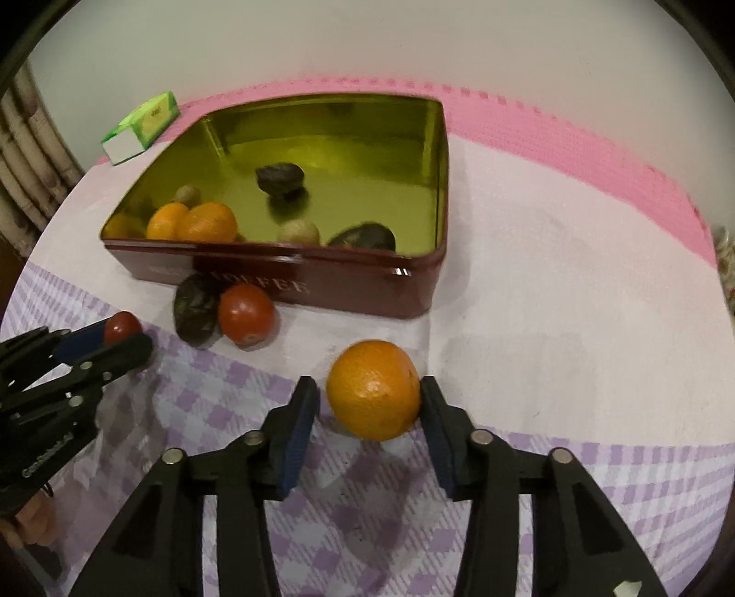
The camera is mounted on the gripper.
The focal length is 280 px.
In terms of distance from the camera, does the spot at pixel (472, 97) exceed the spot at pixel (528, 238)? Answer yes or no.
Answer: Yes.
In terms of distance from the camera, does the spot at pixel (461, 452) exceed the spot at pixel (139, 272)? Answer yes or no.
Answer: No.
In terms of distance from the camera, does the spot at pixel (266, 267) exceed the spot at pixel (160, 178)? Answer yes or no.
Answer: No.
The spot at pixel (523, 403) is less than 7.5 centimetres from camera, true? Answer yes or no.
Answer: No.
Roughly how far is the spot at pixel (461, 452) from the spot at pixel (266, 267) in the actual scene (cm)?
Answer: 11.0 centimetres.
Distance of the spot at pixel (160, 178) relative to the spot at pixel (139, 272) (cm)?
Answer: 9.6 centimetres.
